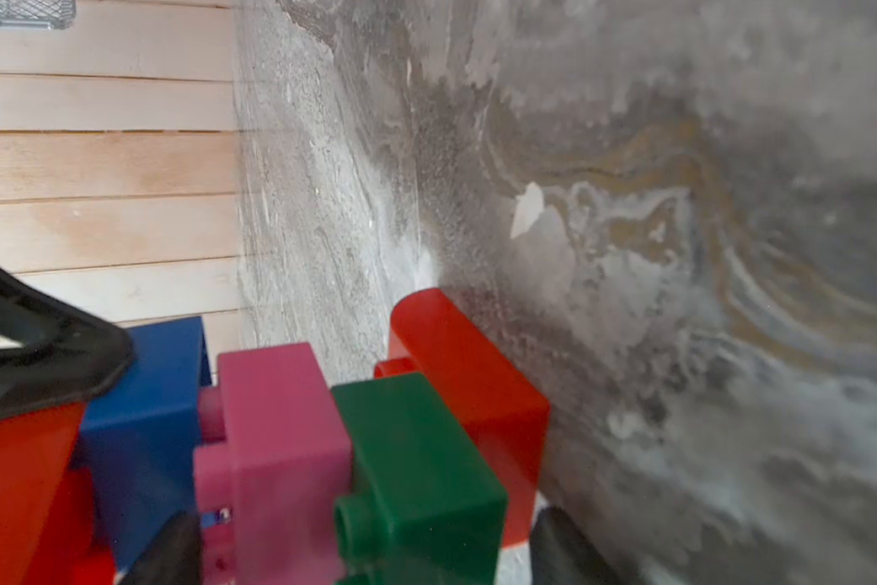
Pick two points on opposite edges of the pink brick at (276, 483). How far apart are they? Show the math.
Physical size: about 2.2 cm
Edges: (196, 492), (351, 475)
Size in pixels = sqrt((351 - 196)^2 + (492 - 475)^2) = 156 px
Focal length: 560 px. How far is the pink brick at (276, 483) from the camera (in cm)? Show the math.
Distance = focal length * physical size / size in pixels = 560 * 2.2 / 156 = 7.9 cm
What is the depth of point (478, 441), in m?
0.092
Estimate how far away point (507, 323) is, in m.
0.115
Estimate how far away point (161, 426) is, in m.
0.096
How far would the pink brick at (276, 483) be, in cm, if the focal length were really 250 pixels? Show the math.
Distance = focal length * physical size / size in pixels = 250 * 2.2 / 156 = 3.5 cm
